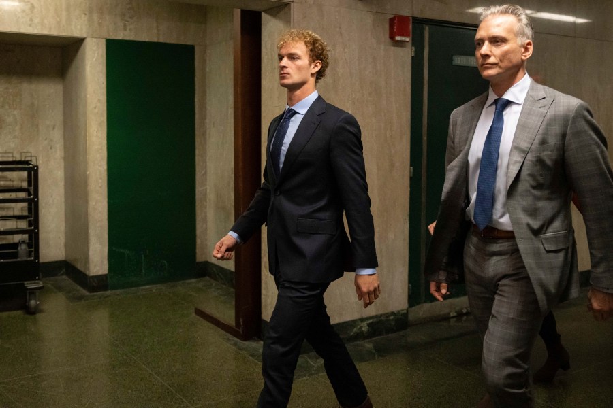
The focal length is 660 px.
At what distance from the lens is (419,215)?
474 centimetres

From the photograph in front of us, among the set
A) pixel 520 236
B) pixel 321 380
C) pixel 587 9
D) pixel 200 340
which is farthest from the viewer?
pixel 587 9

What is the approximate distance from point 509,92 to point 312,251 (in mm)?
950

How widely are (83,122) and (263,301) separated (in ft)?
8.19

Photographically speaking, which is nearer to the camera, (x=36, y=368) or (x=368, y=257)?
(x=368, y=257)

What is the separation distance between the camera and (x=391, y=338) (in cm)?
448

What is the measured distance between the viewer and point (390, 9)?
4.35 m

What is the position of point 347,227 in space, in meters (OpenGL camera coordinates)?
(0.26, -0.15, -4.24)

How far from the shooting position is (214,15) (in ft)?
19.5

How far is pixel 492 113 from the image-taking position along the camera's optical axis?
2432 millimetres

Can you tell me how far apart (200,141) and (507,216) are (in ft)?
14.1

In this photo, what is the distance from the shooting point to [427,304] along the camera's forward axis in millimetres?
4871

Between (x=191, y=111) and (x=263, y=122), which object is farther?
(x=191, y=111)

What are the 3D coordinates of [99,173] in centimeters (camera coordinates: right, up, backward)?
(-178, 27, -565)

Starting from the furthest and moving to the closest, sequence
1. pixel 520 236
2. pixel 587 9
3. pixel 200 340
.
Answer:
pixel 587 9 → pixel 200 340 → pixel 520 236

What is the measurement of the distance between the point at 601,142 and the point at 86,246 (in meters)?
4.58

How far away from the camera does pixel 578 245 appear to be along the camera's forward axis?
6.05 meters

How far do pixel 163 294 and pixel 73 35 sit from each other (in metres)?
2.30

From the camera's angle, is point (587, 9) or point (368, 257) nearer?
point (368, 257)

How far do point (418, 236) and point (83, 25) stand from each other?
10.6 ft

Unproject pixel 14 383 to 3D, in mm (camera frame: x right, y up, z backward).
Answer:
(-1614, -996, -3633)

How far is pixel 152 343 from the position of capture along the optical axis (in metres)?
4.38

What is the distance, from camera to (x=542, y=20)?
17.6 ft
